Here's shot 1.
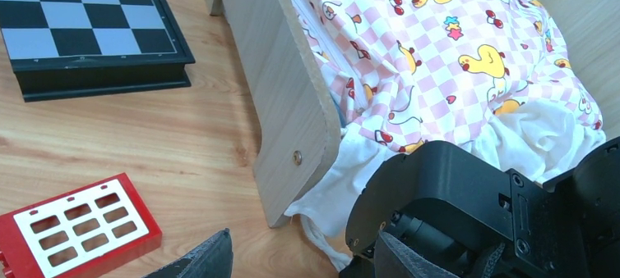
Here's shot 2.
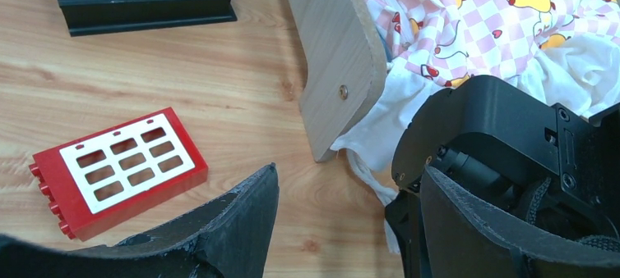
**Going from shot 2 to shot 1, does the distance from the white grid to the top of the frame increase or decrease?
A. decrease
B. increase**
B

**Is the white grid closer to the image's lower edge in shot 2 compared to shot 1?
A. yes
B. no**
B

